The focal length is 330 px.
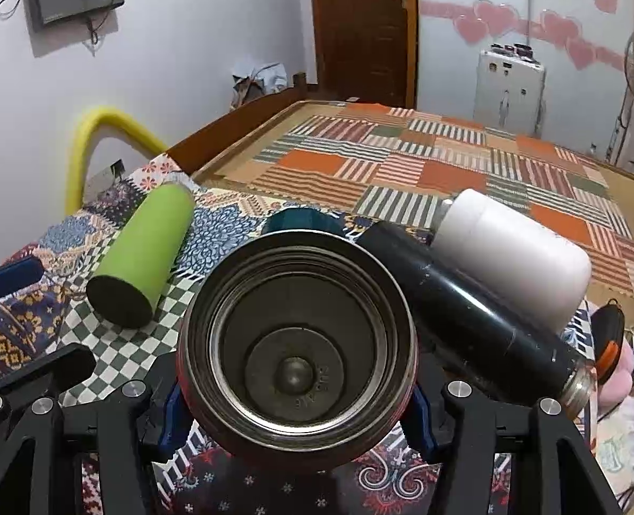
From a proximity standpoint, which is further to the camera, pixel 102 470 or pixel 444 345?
pixel 444 345

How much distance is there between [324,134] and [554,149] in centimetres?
90.6

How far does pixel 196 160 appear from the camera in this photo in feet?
2.797

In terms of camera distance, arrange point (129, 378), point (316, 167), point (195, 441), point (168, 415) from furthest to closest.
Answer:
point (316, 167) > point (129, 378) > point (195, 441) > point (168, 415)

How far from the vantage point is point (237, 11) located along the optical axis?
1559 millimetres

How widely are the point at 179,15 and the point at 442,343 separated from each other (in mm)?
1767

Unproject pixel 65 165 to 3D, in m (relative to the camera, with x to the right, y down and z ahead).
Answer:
(-0.962, -0.349, 0.952)

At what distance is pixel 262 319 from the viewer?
8.8 cm

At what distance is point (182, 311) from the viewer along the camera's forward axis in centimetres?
27.7

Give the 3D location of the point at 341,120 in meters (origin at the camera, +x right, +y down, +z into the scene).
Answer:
(0.094, -0.494, 1.122)

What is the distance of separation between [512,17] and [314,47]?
1707 millimetres

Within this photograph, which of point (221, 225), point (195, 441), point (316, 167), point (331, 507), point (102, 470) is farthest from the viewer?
point (316, 167)

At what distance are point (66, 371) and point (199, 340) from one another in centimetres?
7.3

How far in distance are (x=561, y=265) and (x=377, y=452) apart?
0.589 feet

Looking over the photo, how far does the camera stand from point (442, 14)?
1.457m

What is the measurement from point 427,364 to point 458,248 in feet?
0.565

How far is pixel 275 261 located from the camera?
8.9 centimetres

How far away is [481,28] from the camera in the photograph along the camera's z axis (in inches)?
55.35

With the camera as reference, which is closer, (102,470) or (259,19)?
(102,470)

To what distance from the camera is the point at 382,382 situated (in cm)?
8.0

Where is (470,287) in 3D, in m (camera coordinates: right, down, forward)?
(0.102, 0.021, 0.201)

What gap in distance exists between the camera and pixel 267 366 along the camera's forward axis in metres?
0.086

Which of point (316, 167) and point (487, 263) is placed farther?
point (316, 167)
